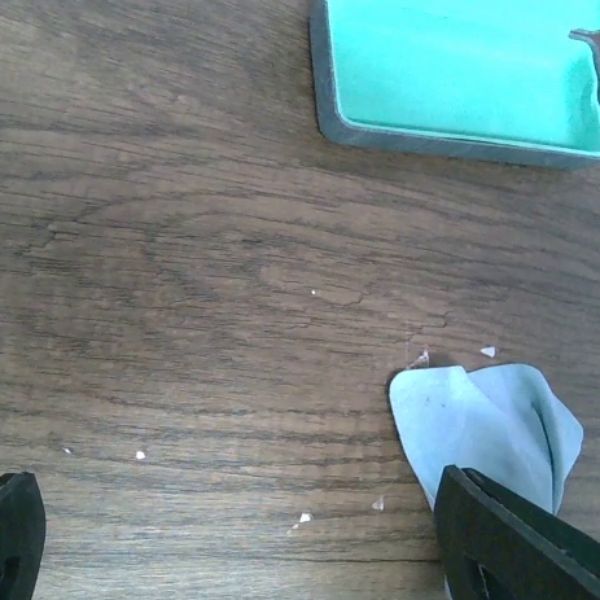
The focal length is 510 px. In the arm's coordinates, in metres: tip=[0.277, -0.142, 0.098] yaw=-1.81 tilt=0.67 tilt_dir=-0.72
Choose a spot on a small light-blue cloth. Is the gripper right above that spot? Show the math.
Small light-blue cloth: pixel (493, 420)
Spot straight below the gripper: (154, 449)
Gap right in the picture ≈ 0.155 m
Gap up in the picture ≈ 0.006 m
Picture right, in the arm's axes = (cos(yaw), sin(yaw)) = (cos(-1.81), sin(-1.81)) = (-0.237, -0.972)
Picture up, in the arm's axes = (-sin(yaw), cos(yaw)) = (0.972, -0.237)
Move = gap right * picture right + gap up * picture up = 0.155 * (-0.237, -0.972) + 0.006 * (0.972, -0.237) = (-0.031, -0.152) m
New position = tip + move = (0.277, -0.142) + (-0.031, -0.152) = (0.246, -0.294) m
Distance to move = sqrt((-0.031)^2 + (-0.152)^2) = 0.155 m
Lined up (within 0.02 m)? 0.155 >= 0.02, so no
